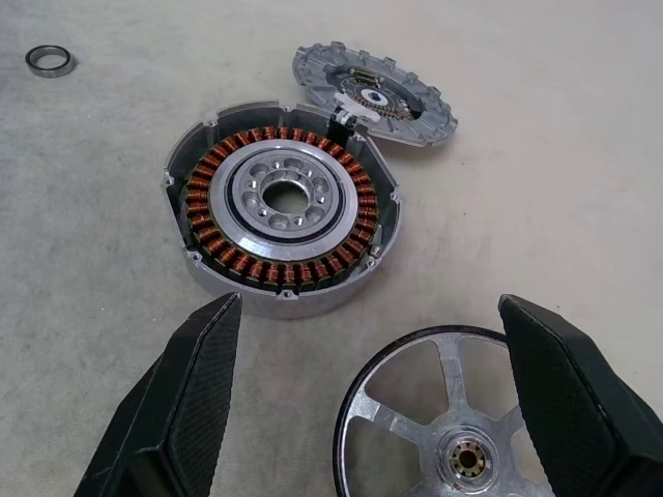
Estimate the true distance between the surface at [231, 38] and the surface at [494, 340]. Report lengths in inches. Close to 7.8 in.
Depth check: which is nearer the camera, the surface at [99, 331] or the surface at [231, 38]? The surface at [99, 331] is closest.
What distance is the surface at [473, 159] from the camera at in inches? The camera is 7.8 in from the surface at [473, 159].
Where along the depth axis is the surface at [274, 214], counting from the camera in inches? Approximately 5.2 in.
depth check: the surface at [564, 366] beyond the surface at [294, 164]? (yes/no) no
